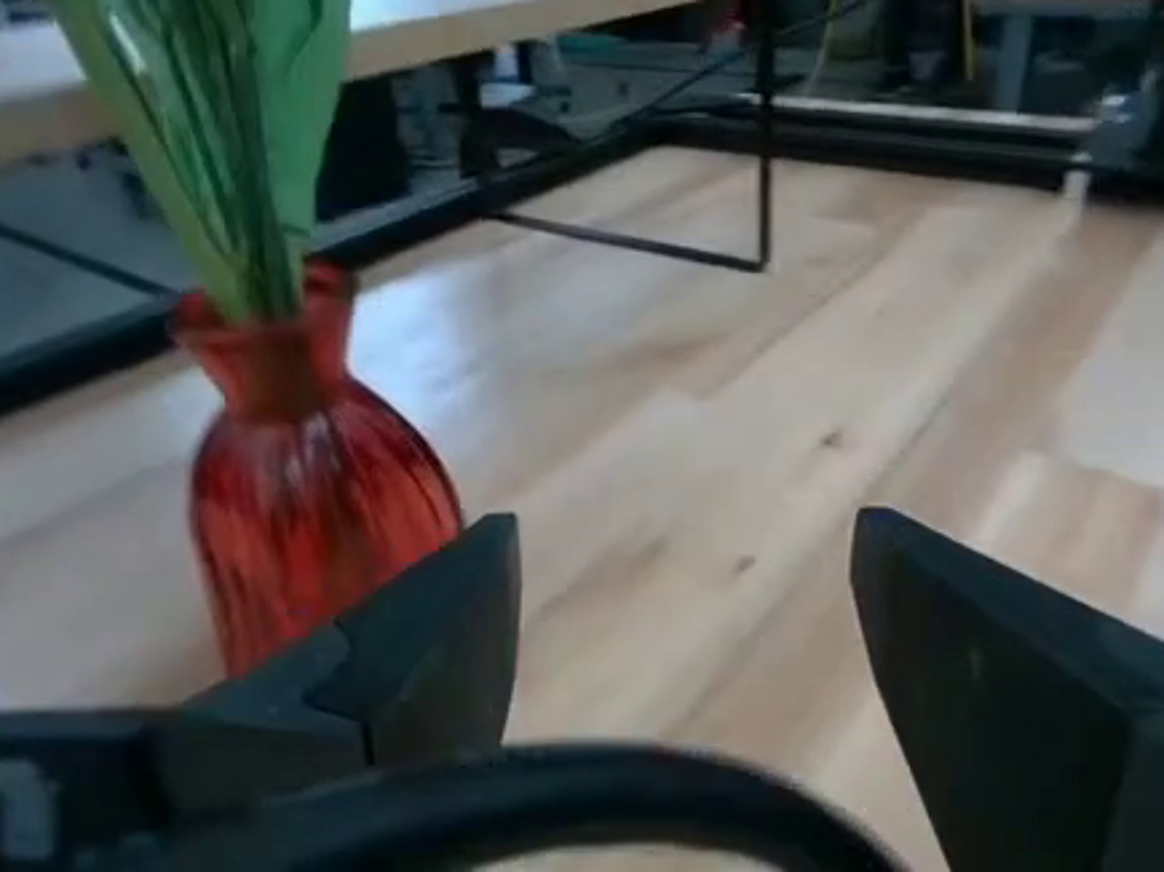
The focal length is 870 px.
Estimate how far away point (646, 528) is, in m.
0.274
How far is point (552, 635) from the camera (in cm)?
23.7
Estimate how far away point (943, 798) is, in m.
0.084
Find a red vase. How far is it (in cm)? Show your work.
Location: (322, 498)
Opposite edges: (190, 490), (419, 434)
Apparent size = √((419 − 190)² + (490 − 434)²) = 236 px
Physical size ≈ 4.8 cm
Depth = focal length × physical size / apparent size = 870 × 4.8 / 236 = 17.7 cm
